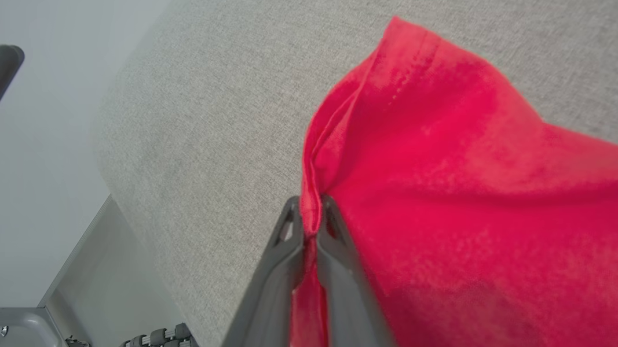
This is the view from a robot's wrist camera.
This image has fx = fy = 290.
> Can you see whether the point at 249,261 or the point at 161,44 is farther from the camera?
the point at 161,44
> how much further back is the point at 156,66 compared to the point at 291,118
0.112 metres
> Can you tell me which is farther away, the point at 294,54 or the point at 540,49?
the point at 294,54
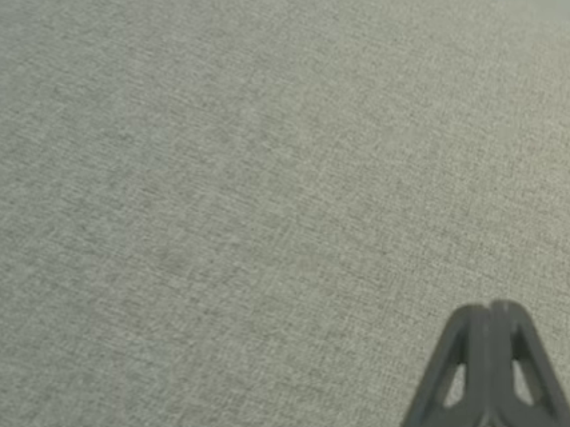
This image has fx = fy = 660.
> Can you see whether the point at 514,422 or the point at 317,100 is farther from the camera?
the point at 317,100
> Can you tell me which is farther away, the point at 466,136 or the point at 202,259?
the point at 466,136
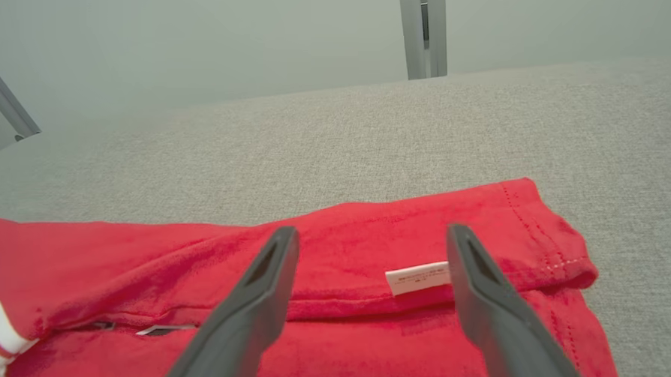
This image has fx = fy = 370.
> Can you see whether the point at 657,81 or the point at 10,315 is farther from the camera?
the point at 657,81
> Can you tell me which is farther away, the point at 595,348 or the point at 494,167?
the point at 494,167
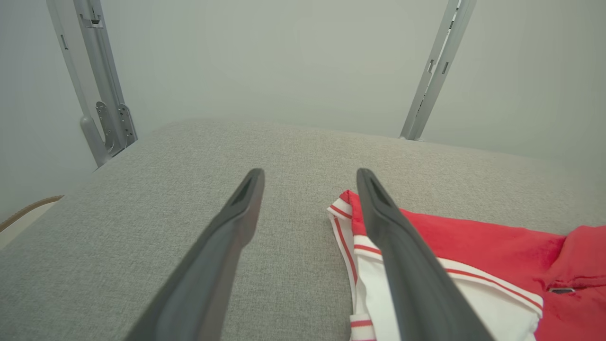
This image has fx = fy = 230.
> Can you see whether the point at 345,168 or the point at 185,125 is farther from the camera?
the point at 185,125
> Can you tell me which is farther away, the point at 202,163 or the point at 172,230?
the point at 202,163
